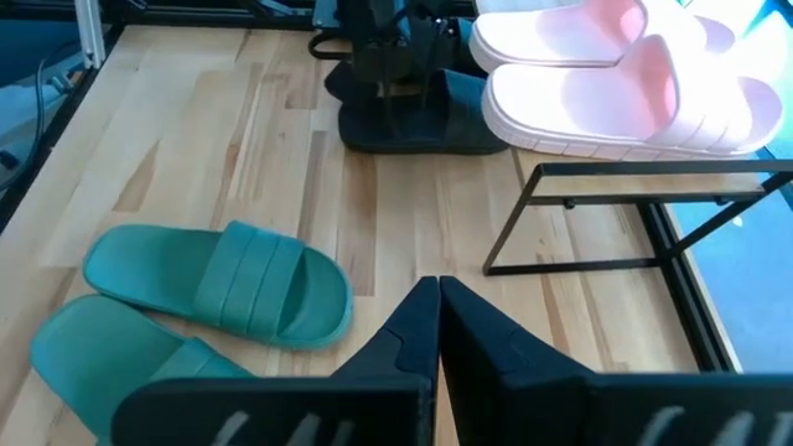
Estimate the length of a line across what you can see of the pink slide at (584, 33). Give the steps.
Actual size ≈ 24.8 cm
Edge pixels: (471, 38), (727, 27)
Size in the image = √((727 - 471)² + (38 - 27)²) = 256 px
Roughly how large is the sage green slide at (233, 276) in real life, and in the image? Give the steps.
Actual size ≈ 25.5 cm
Edge pixels: (99, 238), (350, 310)
Size in the image = √((350 - 99)² + (310 - 238)²) = 261 px
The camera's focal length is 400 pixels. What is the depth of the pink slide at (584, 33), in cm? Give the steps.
Distance = focal length · actual size / size in the image = 400 · 24.8 / 256 = 38.8 cm
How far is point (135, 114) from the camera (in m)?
0.53
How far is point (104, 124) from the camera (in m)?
0.52
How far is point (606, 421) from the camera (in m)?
0.04
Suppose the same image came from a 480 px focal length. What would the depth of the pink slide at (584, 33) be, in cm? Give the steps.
Distance = focal length · actual size / size in the image = 480 · 24.8 / 256 = 46.5 cm
